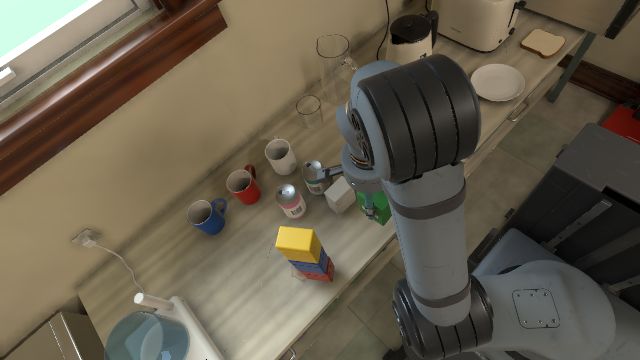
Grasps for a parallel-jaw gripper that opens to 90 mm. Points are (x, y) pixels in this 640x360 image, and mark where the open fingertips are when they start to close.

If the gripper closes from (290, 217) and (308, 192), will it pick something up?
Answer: No

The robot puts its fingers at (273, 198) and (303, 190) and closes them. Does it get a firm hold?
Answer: Yes

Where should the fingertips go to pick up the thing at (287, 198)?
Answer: [[275, 206], [302, 190]]

